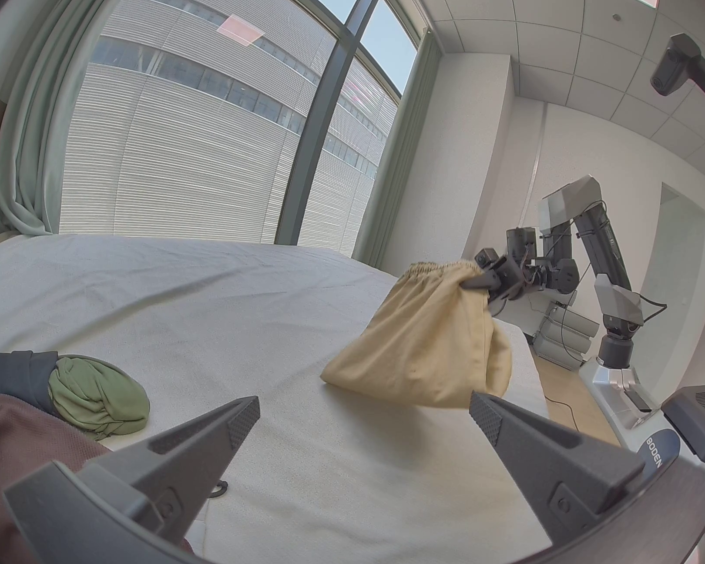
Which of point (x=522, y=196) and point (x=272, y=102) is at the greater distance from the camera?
Point (x=522, y=196).
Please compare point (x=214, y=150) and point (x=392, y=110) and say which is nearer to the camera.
Point (x=214, y=150).
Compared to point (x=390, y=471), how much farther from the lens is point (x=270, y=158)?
1.059 metres.
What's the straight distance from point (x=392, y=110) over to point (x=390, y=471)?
2.602 metres.
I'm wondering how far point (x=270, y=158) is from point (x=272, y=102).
0.350 metres.
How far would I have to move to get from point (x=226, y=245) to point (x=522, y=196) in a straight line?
2.997 metres.
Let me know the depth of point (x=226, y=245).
1.010 metres.
